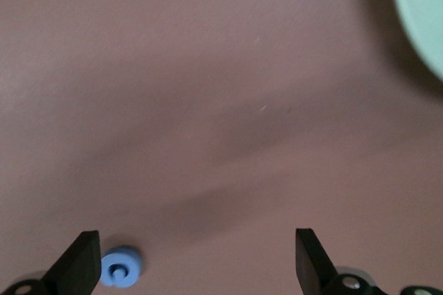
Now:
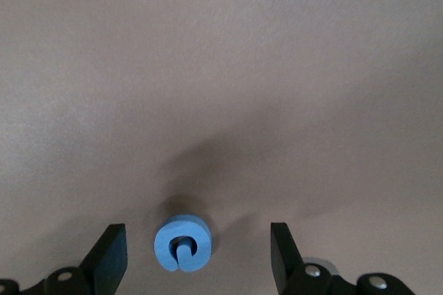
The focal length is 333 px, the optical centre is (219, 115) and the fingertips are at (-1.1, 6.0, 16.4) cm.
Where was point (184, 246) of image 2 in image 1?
[119, 271]
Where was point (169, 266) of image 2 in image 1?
[107, 283]
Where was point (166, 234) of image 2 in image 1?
[107, 261]
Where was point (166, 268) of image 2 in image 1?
[105, 284]
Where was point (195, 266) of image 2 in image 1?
[126, 284]
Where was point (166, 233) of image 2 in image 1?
[107, 261]
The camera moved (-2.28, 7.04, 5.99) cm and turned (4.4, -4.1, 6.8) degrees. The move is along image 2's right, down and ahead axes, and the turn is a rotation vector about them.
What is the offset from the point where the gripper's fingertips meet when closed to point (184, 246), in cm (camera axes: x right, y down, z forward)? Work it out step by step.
In image 1: (119, 271)
Lens distortion: small
Corrected for the turn = (119, 271) rotated by (-4.4, 4.1, -6.8) degrees = (162, 310)
Disparity in y = 310 - 246 = 64 px
Pixels from centre = 310 - 115 = 195 px
Depth = (focal length × move down - pixels from centre × move ahead) / disparity = (333 × 7.04 - 195 × 5.99) / 64 = (2344.32 - 1168.05) / 64 = 1176.27 / 64 = 18.4 cm
Right of the camera = (x - centre x) × depth / focal length = (184 - 219) × 18.4 / 333 = -1.9 cm
Down from the camera = (y - centre y) × depth / focal length = (246 - 115) × 18.4 / 333 = 7.2 cm
From the fingertips = (right, down, depth) - fingertips = (-1.9, 7.2, 18.4) - (-1.1, 6.0, 16.4) = (-0.8, 1.2, 2.0) cm
Would the fingertips close on that exact spot? no
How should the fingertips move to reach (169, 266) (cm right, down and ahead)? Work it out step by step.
In image 1: (107, 283)
Lens distortion: small
Corrected for the turn = (107, 283) rotated by (-4.4, 4.1, -6.8) degrees = (151, 324)
Disparity in y = 324 - 266 = 58 px
Pixels from centre = 324 - 115 = 209 px
Depth = (focal length × move down - pixels from centre × move ahead) / disparity = (333 × 7.04 - 209 × 5.99) / 58 = (2344.32 - 1251.91) / 58 = 1092.41 / 58 = 18.8 cm
Right of the camera = (x - centre x) × depth / focal length = (169 - 219) × 18.8 / 333 = -2.8 cm
Down from the camera = (y - centre y) × depth / focal length = (266 - 115) × 18.8 / 333 = 8.5 cm
From the fingertips = (right, down, depth) - fingertips = (-2.8, 8.5, 18.8) - (-1.1, 6.0, 16.4) = (-1.7, 2.5, 2.4) cm
Would the fingertips close on that exact spot? no
